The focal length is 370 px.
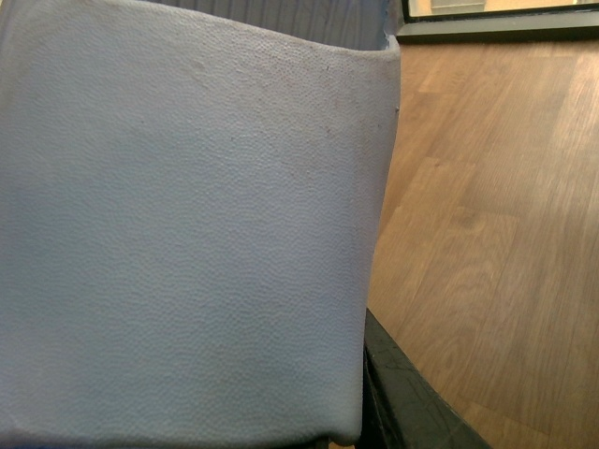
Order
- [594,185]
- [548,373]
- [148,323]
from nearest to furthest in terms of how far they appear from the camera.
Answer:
[148,323]
[548,373]
[594,185]

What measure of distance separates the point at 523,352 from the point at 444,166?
1.256 ft

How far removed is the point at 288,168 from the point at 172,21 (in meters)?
0.03

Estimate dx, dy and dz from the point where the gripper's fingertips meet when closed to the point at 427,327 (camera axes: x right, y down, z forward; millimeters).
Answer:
(171, 116, 420)

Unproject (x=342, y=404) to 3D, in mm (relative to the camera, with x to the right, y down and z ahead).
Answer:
(8, 31, 66)

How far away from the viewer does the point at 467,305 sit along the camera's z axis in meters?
0.53

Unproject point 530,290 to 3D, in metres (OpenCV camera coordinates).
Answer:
(0.323, 0.085, 0.518)

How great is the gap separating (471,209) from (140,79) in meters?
0.66

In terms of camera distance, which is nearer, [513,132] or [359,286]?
[359,286]

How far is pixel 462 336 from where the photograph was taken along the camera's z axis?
50.0cm

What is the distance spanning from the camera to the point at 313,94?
64mm

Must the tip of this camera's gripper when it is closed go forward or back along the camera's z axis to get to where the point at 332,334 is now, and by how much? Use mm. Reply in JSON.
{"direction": "back", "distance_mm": 35}

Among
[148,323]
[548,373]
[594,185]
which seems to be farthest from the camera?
[594,185]

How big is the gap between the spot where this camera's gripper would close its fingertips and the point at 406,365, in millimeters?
33

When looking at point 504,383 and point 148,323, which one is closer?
point 148,323

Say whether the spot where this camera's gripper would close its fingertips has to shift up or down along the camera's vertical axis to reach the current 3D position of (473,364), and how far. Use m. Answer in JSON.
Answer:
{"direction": "down", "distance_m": 0.150}

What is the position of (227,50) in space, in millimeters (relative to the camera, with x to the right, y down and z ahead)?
(-12, -29, 60)

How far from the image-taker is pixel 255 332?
0.201ft

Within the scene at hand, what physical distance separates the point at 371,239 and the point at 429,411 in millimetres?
32

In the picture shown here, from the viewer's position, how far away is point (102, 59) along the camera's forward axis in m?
0.06

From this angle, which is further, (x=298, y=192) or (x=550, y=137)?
(x=550, y=137)

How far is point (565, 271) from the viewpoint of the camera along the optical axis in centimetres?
52.3

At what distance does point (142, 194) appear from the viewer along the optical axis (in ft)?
0.20

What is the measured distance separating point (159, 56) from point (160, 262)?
0.03 metres

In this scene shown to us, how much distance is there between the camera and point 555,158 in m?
0.66

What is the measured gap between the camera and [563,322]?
18.88 inches

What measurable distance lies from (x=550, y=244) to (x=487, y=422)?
0.29 meters
